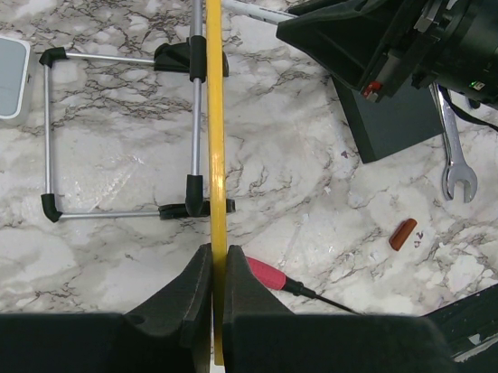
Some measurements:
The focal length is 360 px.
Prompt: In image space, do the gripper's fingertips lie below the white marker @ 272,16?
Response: Yes.

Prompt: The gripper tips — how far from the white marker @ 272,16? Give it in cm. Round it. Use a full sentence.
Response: From the end effector fingertips to the white marker @ 272,16 it is 22 centimetres.

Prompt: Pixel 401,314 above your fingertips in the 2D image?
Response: No.

